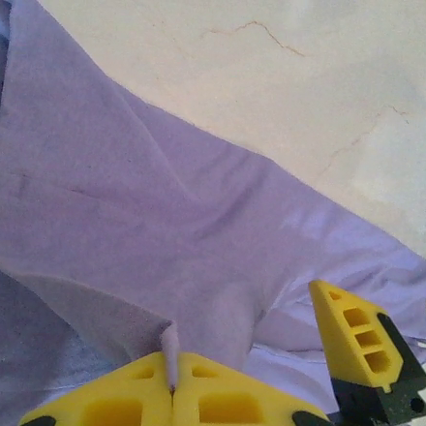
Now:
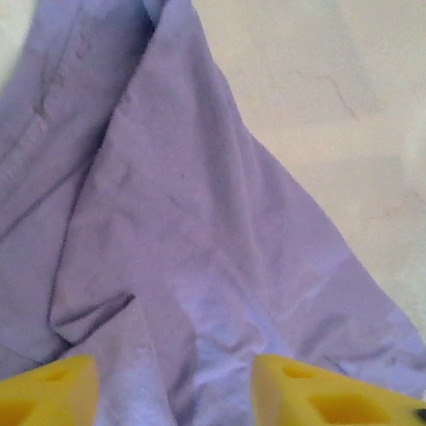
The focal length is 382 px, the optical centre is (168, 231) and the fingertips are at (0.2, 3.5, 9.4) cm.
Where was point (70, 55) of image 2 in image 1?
out of view
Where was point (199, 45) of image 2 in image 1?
[65, 39]
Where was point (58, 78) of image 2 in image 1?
out of view
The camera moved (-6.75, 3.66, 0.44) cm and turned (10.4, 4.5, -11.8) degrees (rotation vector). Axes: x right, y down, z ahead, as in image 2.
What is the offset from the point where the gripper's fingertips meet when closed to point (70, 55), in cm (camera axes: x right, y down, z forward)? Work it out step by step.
Match in image 1: out of view, so can't triangulate
Estimated depth ~ 17.4 cm
Right of the camera = (x - centre x) * depth / focal length = (70 - 168) * 17.4 / 382 = -4.5 cm
Down from the camera = (y - centre y) * depth / focal length = (55 - 231) * 17.4 / 382 = -8.0 cm
From the fingertips = (right, down, depth) - fingertips = (-4.5, -8.0, 17.4) - (0.2, 3.5, 9.4) = (-4.7, -11.5, 8.0) cm
Would closing now pinch that exact spot? no
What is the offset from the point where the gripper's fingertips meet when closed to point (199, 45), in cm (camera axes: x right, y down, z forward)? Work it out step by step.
Match in image 1: (65, 39)
Lens distortion: small
With the camera's turn undone = (65, 39) rotated by (-10.4, -4.5, 11.8) degrees = (74, 98)
Parallax in x = 74 - 199 = -125 px
Pixels from centre = 74 - 168 = -94 px
Depth = (focal length * move right - pixels from centre * move ahead) / parallax = (382 * (-6.75) - (-94) * 0.44) / (-125) = (-2578.5 - (-41.36)) / (-125) = -2537.14 / (-125) = 20.3 cm
Right of the camera = (x - centre x) * depth / focal length = (199 - 168) * 20.3 / 382 = 1.6 cm
Down from the camera = (y - centre y) * depth / focal length = (45 - 231) * 20.3 / 382 = -9.9 cm
From the fingertips = (right, down, depth) - fingertips = (1.6, -9.9, 20.3) - (0.2, 3.5, 9.4) = (1.4, -13.4, 10.9) cm
Would closing now pinch that exact spot? no
